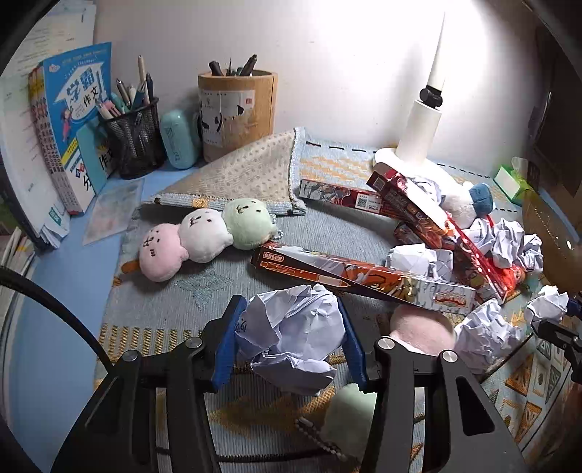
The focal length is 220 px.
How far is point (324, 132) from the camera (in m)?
0.323
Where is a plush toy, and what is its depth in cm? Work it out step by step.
Position in the image: (203, 232)
Edge pixels: (182, 246), (225, 223)
Span in the image = √((225 − 182)² + (246 − 223)²) = 49 px
True span ≈ 3.6 cm
Distance = focal length × true span / span in the image = 220 × 3.6 / 49 = 16.2 cm
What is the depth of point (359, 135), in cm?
33.2
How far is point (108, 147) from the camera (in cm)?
22.5
